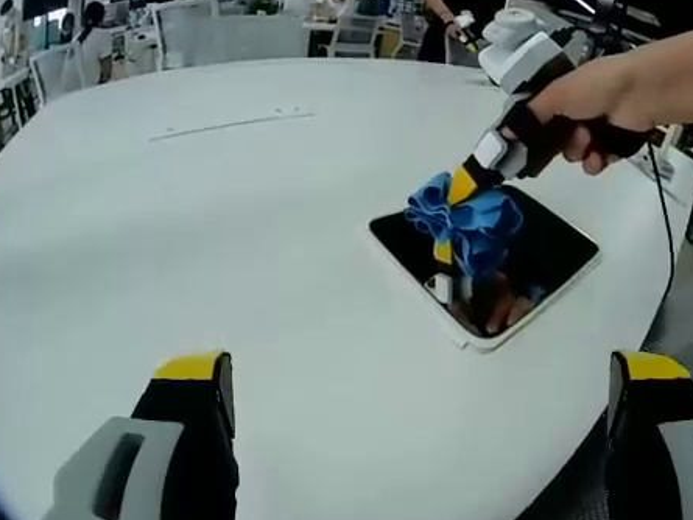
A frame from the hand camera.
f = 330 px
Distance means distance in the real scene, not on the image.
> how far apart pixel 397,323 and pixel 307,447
The distance separating pixel 397,323 and pixel 307,447 is roughly 4.6 inches.
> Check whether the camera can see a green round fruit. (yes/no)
No
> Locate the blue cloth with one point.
463,221
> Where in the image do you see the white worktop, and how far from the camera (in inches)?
186,212, 13.1 inches
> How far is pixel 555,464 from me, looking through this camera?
In camera coordinates, pixel 555,464 has a depth of 6.0 inches.
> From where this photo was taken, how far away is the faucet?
I can't find the faucet in this picture.
